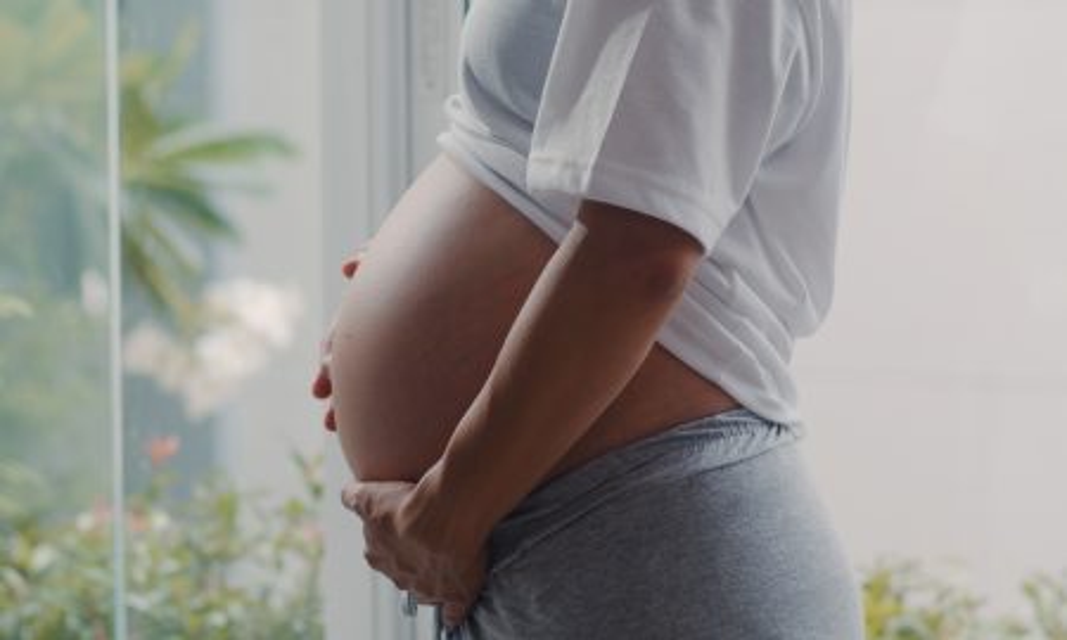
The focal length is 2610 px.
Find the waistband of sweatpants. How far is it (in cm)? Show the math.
Location: (641, 470)
Endpoints: (492, 534), (802, 425)
Apparent span = √((802 - 492)² + (534 - 425)²) = 329 px
Real span ≈ 25.0 cm
Depth = focal length × real span / apparent span = 2610 × 25.0 / 329 = 198.3 cm
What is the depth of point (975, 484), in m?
2.791
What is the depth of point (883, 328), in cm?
282.9
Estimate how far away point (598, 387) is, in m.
1.905
